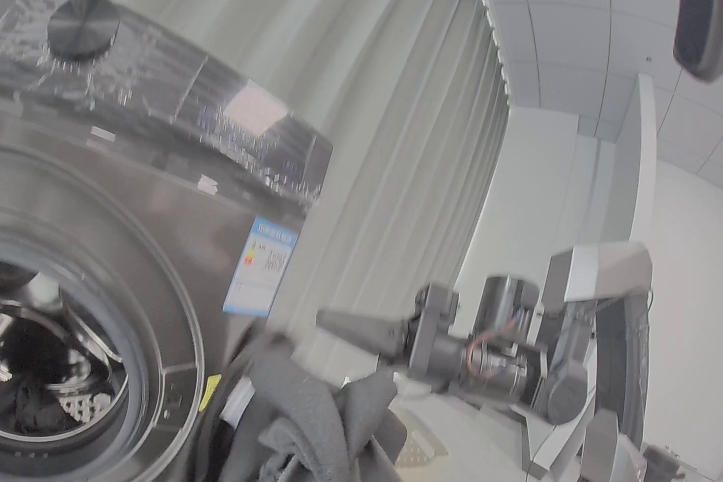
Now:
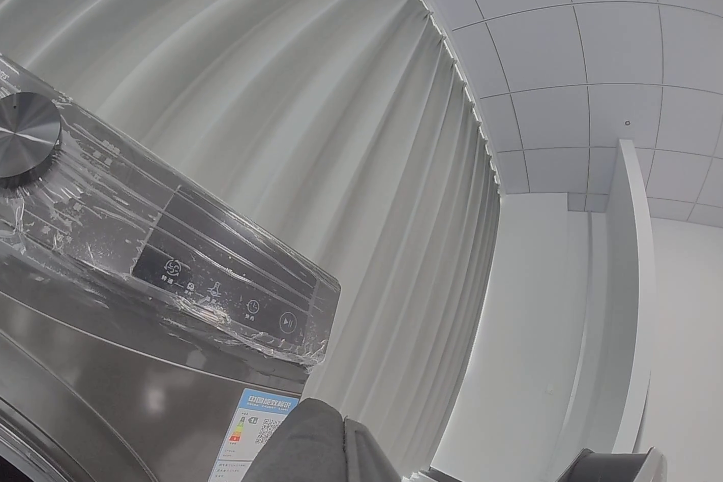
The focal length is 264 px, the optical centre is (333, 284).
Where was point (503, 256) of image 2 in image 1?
[505, 167]
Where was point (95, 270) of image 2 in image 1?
[149, 116]
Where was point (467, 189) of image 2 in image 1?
[473, 93]
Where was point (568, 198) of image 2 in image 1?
[579, 120]
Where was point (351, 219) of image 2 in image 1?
[349, 110]
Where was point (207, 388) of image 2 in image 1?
[226, 214]
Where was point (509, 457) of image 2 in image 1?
hidden
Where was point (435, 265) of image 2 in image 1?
[433, 164]
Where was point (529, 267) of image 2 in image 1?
[529, 181]
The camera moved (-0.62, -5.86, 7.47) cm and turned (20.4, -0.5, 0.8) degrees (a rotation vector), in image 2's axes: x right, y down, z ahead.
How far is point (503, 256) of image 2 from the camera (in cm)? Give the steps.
Match in image 1: (505, 167)
Lens distortion: too large to triangulate
Depth by eye ≈ 227.7 cm
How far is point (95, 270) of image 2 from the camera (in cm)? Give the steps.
Match in image 1: (149, 116)
Lens distortion: too large to triangulate
Depth by eye ≈ 12.3 cm
